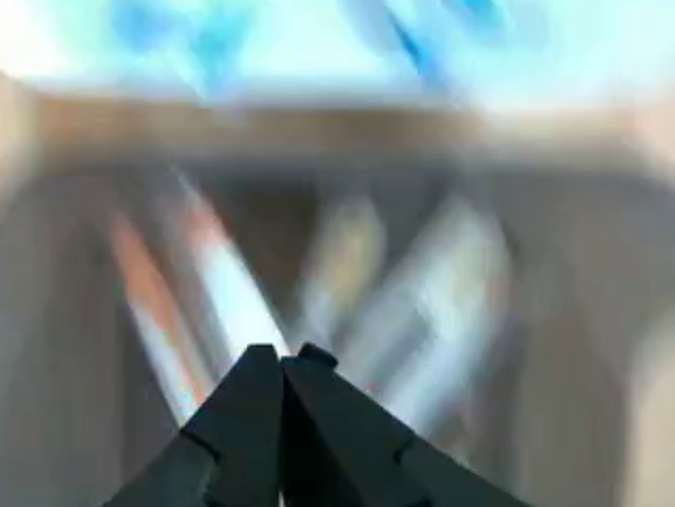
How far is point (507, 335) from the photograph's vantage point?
21.4cm

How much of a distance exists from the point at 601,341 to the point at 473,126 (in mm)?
73

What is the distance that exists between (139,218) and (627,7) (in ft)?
0.488

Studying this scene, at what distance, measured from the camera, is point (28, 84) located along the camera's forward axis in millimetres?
198

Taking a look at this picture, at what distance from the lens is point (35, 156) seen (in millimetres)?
201

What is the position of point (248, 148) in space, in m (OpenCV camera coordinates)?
(-0.027, -0.031, 0.204)

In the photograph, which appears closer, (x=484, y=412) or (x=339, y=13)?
(x=339, y=13)

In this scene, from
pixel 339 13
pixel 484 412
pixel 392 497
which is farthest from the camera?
pixel 484 412

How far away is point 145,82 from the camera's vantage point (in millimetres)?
200

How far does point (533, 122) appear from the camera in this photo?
0.682ft

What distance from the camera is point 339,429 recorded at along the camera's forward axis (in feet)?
0.253

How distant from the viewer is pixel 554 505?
0.220 metres

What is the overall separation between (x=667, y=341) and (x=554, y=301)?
34 millimetres

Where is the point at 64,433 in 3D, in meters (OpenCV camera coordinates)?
(-0.087, 0.058, 0.210)

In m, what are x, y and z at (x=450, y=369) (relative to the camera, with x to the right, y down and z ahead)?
(0.032, 0.034, 0.212)

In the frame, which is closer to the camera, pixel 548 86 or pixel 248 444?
pixel 248 444

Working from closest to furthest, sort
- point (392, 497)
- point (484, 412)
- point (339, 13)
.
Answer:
1. point (392, 497)
2. point (339, 13)
3. point (484, 412)

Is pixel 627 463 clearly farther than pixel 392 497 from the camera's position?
Yes

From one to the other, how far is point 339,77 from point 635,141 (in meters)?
0.084

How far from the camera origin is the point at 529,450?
21.8cm

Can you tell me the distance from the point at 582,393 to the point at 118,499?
7.19 inches

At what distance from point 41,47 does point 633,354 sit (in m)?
0.196

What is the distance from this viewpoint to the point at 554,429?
0.714 ft
